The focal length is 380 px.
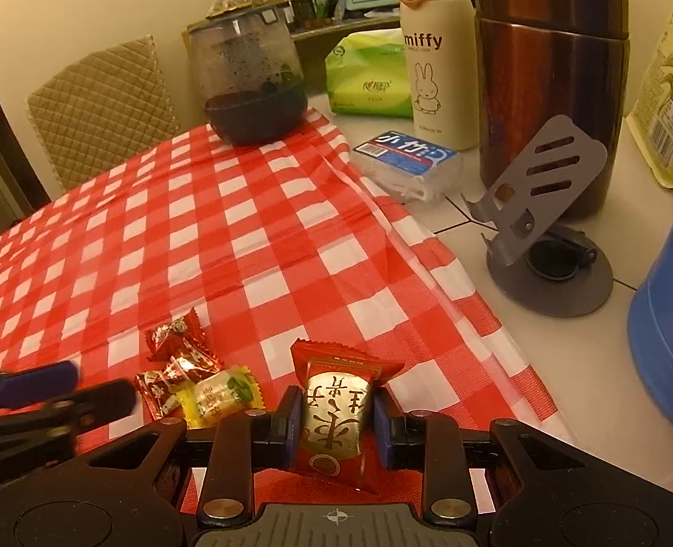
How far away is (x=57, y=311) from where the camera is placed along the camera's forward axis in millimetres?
291

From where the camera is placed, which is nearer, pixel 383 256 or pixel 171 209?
pixel 383 256

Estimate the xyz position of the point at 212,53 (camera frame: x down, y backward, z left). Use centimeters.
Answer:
(-24.7, -36.7, 13.6)

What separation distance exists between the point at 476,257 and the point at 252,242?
0.541 ft

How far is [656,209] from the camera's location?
0.821 ft

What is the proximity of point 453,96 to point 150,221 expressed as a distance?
0.32 m

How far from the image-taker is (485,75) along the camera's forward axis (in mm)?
248

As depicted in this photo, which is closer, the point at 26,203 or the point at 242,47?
the point at 242,47

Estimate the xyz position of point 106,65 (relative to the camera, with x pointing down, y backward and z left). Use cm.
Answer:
(-61.1, -85.0, 65.1)

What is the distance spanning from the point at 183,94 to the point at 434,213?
3.927 ft

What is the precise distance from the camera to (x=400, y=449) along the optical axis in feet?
0.29

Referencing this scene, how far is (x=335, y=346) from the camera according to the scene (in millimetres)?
149

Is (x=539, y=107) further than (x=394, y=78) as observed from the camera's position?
No

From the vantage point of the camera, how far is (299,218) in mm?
300

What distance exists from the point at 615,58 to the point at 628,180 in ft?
0.51

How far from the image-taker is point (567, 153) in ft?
0.56

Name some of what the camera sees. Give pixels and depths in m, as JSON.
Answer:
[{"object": "checked cloth", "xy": [244, 235], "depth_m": 0.302}, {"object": "red-and-gold candy", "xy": [335, 412], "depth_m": 0.123}]

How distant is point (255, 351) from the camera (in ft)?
0.72
